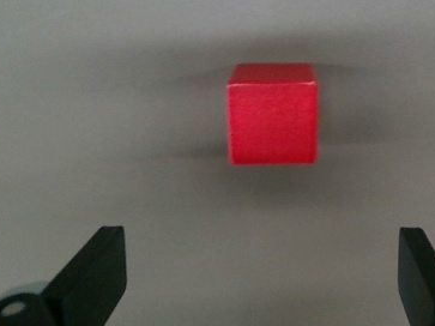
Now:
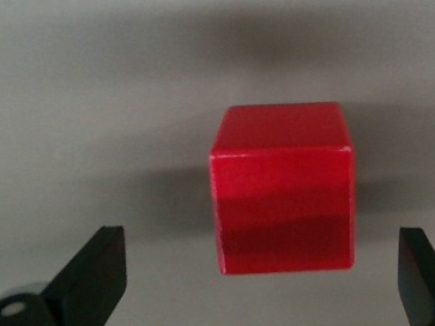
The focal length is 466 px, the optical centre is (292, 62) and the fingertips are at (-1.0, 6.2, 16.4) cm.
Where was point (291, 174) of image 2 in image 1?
[278, 98]
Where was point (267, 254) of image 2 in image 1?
[260, 150]
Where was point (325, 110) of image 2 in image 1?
[301, 65]
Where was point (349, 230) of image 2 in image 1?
[314, 136]
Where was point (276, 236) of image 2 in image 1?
[266, 138]
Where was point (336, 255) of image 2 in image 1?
[305, 153]
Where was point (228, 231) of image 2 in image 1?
[236, 133]
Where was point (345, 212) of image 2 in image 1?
[312, 124]
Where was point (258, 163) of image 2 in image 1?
[257, 90]
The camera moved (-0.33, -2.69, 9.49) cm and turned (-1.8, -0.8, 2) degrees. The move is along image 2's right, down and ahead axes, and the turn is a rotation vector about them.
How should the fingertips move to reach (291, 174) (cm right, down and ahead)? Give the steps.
In image 1: (278, 98)
Lens distortion: small
Corrected for the turn = (278, 98) rotated by (1.8, 0.8, -2) degrees = (286, 84)
Parallax in y = 84 - 174 = -90 px
Pixels from centre = 84 - 62 = 22 px
Depth = (focal length * move down - pixels from centre * move ahead) / parallax = (466 * (-2.69) - 22 * 9.49) / (-90) = (-1253.54 - 208.78) / (-90) = -1462.32 / (-90) = 16.2 cm
Right of the camera = (x - centre x) * depth / focal length = (291 - 292) * 16.2 / 466 = 0.0 cm
Down from the camera = (y - centre y) * depth / focal length = (174 - 62) * 16.2 / 466 = 3.9 cm
From the fingertips = (right, down, depth) - fingertips = (0.0, 3.9, 16.2) - (-1.0, 6.2, 16.4) = (1.0, -2.3, -0.2) cm
Between the fingers? no
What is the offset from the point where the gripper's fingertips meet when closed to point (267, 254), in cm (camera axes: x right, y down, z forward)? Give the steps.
In image 1: (260, 150)
Lens distortion: small
Corrected for the turn = (260, 150) rotated by (1.8, 0.8, -2) degrees = (270, 136)
Parallax in y = 136 - 254 = -118 px
Pixels from centre = 136 - 62 = 74 px
Depth = (focal length * move down - pixels from centre * move ahead) / parallax = (466 * (-2.69) - 74 * 9.49) / (-118) = (-1253.54 - 702.26) / (-118) = -1955.8 / (-118) = 16.6 cm
Right of the camera = (x - centre x) * depth / focal length = (267 - 292) * 16.6 / 466 = -0.9 cm
Down from the camera = (y - centre y) * depth / focal length = (254 - 62) * 16.6 / 466 = 6.8 cm
From the fingertips = (right, down, depth) - fingertips = (-0.9, 6.8, 16.6) - (-1.0, 6.2, 16.4) = (0.1, 0.6, 0.2) cm
Between the fingers? yes
